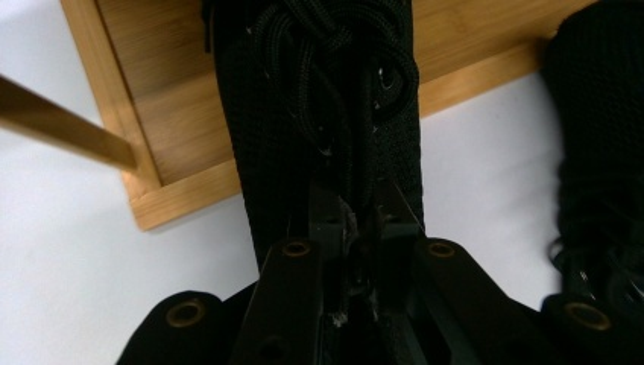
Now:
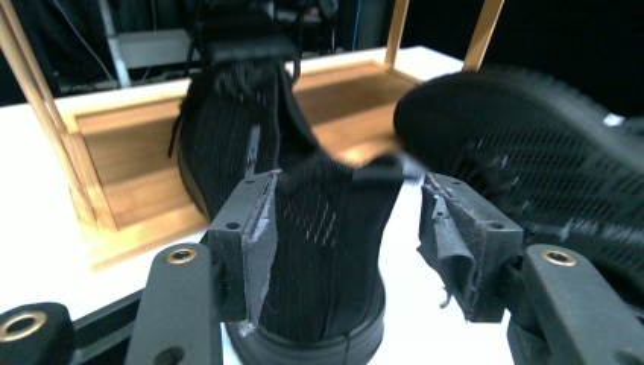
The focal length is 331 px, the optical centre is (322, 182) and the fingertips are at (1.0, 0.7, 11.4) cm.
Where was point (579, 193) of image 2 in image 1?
out of view
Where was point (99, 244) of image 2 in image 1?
[146, 202]
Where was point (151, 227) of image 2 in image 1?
[198, 185]
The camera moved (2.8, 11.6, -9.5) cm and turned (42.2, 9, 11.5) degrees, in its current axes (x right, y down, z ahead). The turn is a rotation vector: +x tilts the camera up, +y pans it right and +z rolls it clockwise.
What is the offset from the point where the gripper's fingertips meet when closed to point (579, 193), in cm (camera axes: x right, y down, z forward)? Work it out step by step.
Match in image 1: out of view, so can't triangulate
Estimated depth ≈ 21.1 cm
Right of the camera ≈ 16.6 cm
Down from the camera ≈ 0.7 cm
Offset = (right, down, depth) - fingertips = (16.6, 0.7, 21.1) - (1.0, 0.7, 11.4) = (15.6, 0.0, 9.7) cm
Would closing now pinch that exact spot? no
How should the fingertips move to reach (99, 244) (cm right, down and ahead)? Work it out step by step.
Match in image 1: (146, 202)
Lens distortion: small
With the camera's turn undone = (146, 202) rotated by (-42.2, -9, -11.5) degrees = (-5, 634)
Parallax in y = 634 - 244 = 390 px
Pixels from centre = 634 - 182 = 452 px
Depth = (focal length · move down - pixels from centre · move ahead) / parallax = (331 · 11.6 - 452 · (-9.5)) / 390 = (3839.6 - (-4294)) / 390 = 8133.6 / 390 = 20.9 cm
Right of the camera ≈ -14.3 cm
Down from the camera ≈ 3.9 cm
Offset = (right, down, depth) - fingertips = (-14.3, 3.9, 20.9) - (1.0, 0.7, 11.4) = (-15.3, 3.2, 9.5) cm
Would closing now pinch that exact spot? no
